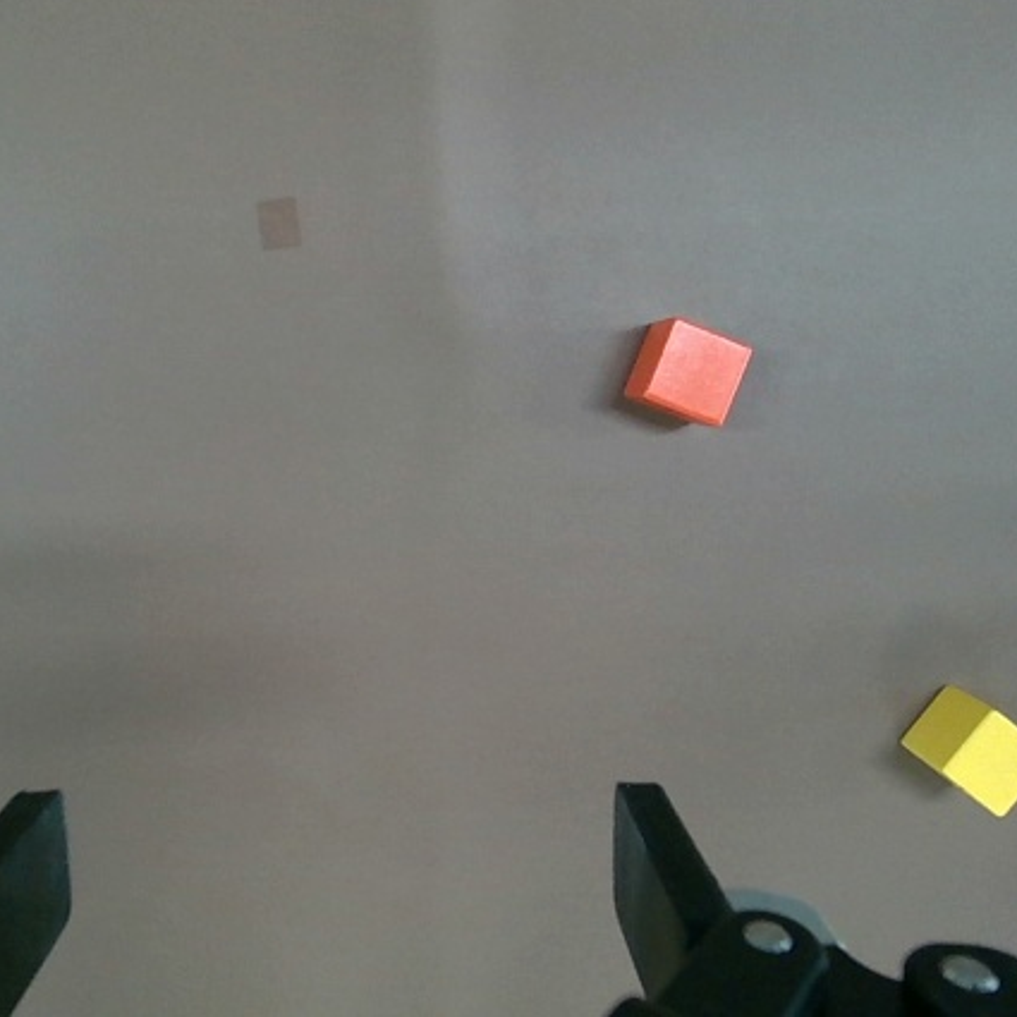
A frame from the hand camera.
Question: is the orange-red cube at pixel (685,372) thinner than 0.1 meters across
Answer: Yes.

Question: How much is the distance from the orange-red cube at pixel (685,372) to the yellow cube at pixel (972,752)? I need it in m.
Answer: It's about 0.294 meters.

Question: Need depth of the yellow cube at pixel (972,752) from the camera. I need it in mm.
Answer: The depth is 555 millimeters.

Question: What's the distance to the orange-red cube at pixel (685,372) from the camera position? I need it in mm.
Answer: Somewhere near 526 millimeters.

